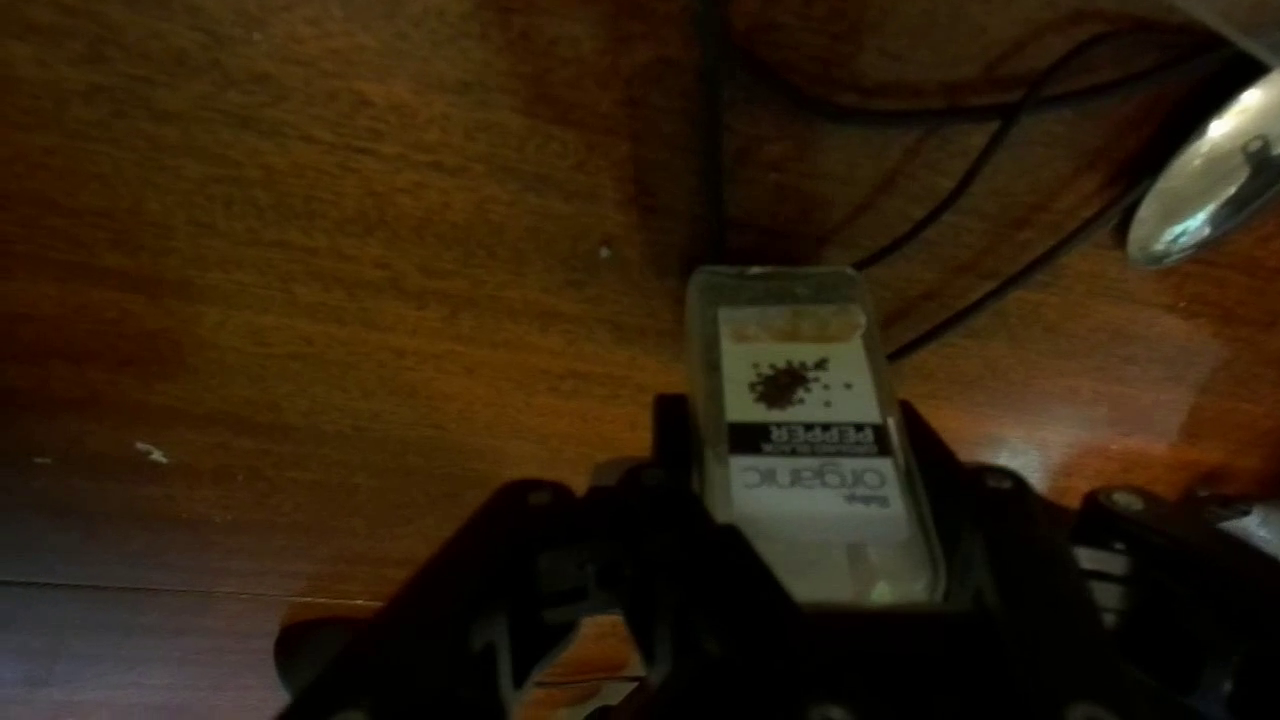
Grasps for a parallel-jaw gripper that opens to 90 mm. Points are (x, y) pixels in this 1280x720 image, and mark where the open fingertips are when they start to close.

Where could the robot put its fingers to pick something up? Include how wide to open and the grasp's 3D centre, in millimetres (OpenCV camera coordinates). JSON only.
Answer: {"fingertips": [[914, 130], [975, 209]], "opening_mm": 31, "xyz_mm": [69, -44, 170]}

